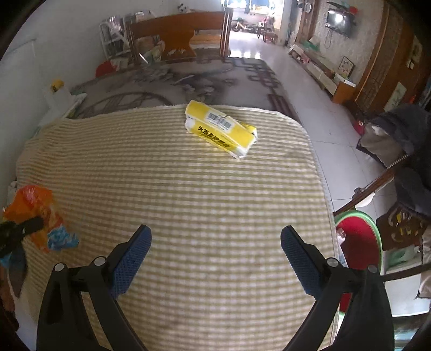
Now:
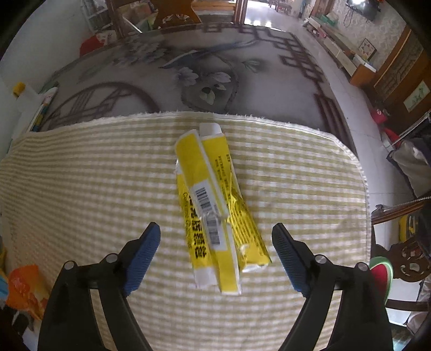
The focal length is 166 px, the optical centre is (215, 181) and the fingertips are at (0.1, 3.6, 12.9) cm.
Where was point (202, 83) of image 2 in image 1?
[197, 92]
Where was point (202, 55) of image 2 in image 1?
[196, 78]
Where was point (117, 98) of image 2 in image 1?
[143, 100]
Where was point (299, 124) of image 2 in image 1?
[253, 107]
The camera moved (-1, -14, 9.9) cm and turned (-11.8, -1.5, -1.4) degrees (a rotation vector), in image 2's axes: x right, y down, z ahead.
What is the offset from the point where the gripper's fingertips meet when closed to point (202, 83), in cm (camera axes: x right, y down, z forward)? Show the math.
Same point in image 1: (197, 92)
Lens distortion: too large to triangulate
Depth ≈ 19.7 cm
Right of the camera ≈ -1.8 cm
Down from the camera ≈ -13.4 cm
From the fingertips = (right, down, depth) - fingertips = (-1.8, -13.4, 19.7) - (0.1, 3.6, 12.9) = (-1.9, -17.0, 6.8) cm
Between the fingers? no
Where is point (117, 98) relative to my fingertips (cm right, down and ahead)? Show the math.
Same point in image 1: (143, 100)
Lens distortion: too large to triangulate
Depth ≈ 19.6 cm
Right of the camera ≈ -14.9 cm
Down from the camera ≈ -12.5 cm
From the fingertips = (right, down, depth) - fingertips = (-14.9, -12.5, 19.6) - (0.1, 3.6, 12.9) = (-15.0, -16.1, 6.7) cm
Between the fingers? no
